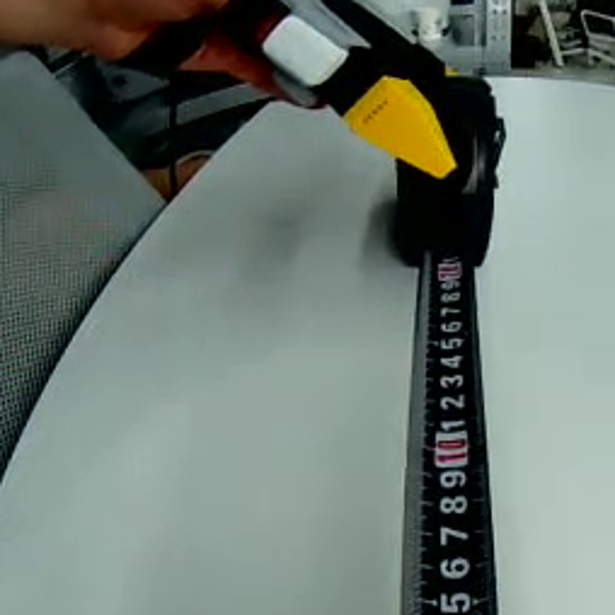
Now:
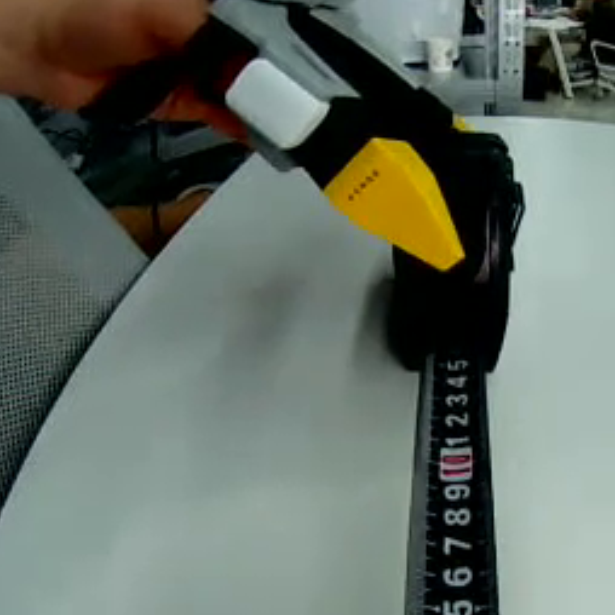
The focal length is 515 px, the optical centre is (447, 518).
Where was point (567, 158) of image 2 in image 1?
[556, 114]
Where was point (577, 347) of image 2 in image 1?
[554, 261]
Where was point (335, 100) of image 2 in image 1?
[352, 48]
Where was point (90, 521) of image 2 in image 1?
[118, 412]
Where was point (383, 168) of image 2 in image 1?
[391, 98]
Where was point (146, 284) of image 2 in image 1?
[166, 218]
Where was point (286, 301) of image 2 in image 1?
[296, 230]
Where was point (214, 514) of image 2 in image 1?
[235, 394]
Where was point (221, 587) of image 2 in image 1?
[241, 449]
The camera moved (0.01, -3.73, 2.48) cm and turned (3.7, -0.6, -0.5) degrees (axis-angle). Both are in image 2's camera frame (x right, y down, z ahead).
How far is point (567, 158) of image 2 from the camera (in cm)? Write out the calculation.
Same point in image 1: (556, 114)
Lens distortion: too large to triangulate
Depth by eye ≈ 34.3 cm
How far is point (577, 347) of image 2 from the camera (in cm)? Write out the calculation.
Same point in image 1: (554, 261)
Lens distortion: too large to triangulate
Depth by eye ≈ 21.0 cm
